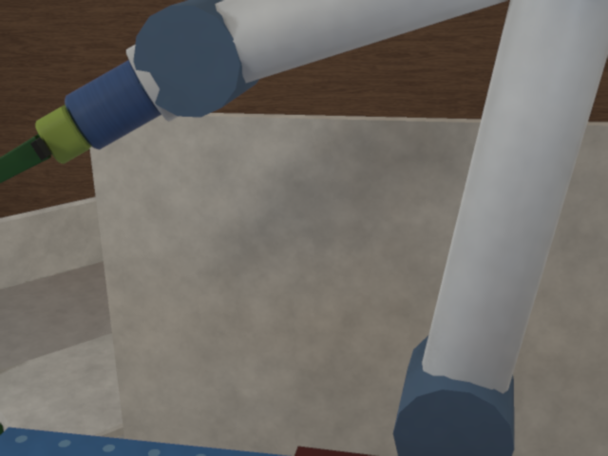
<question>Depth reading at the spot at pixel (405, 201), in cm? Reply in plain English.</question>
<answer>119.5 centimeters from the camera.</answer>
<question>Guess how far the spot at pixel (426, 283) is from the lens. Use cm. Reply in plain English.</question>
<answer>Somewhere near 123.5 centimeters.</answer>
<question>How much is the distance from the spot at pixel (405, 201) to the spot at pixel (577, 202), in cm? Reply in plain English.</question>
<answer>It comes to 24.1 centimeters.</answer>
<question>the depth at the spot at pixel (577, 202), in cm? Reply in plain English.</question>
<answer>Maybe 114.7 centimeters.</answer>
